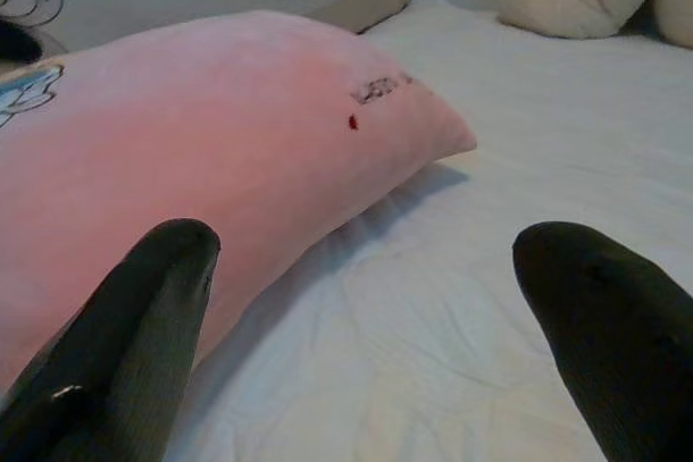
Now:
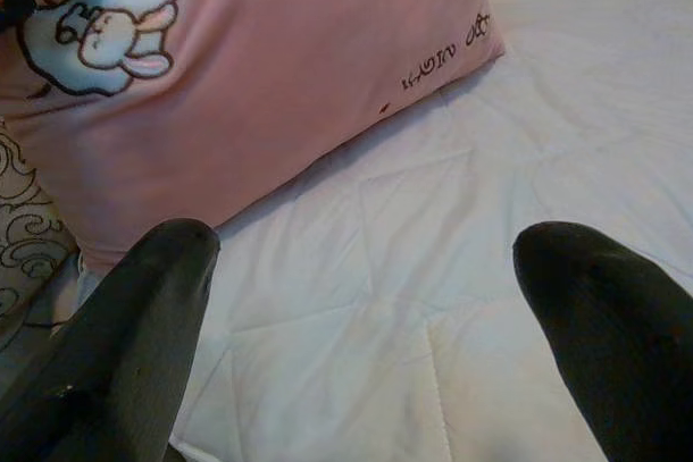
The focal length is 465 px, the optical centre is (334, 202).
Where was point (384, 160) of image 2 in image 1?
hidden
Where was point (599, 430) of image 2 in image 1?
on the gripper
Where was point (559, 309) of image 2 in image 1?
on the gripper
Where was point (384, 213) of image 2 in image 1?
hidden
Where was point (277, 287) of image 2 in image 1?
hidden
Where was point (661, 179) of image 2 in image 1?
[430, 293]
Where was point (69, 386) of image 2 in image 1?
on the gripper
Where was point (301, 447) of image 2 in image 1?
out of view
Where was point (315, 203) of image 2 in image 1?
hidden
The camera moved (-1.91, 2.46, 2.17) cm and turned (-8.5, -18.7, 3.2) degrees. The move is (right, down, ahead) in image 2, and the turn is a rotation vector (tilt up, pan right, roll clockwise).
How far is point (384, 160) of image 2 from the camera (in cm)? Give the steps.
Match in image 1: hidden, so can't triangulate
Estimated depth ≈ 34.0 cm
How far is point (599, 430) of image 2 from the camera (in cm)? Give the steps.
Match in image 1: it moves with the camera, so can't triangulate
Estimated depth ≈ 7.8 cm
